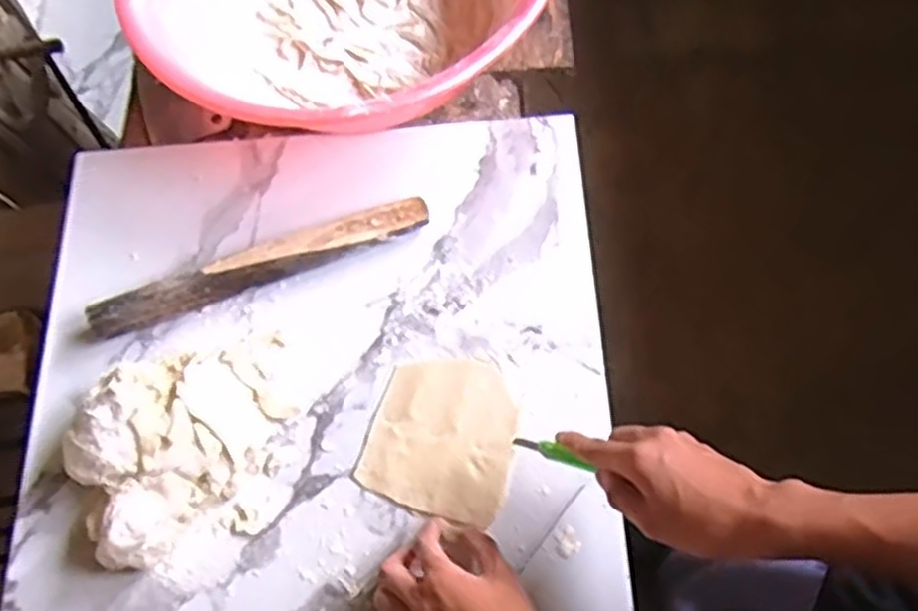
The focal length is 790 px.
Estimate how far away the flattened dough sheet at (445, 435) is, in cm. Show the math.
Endpoints: (471, 359), (420, 515)
Actual span ≈ 13.8 cm
Apparent span = √((471 - 420)² + (515 - 359)²) = 164 px
Distance = focal length × actual span / apparent span = 790 × 13.8 / 164 = 66.5 cm
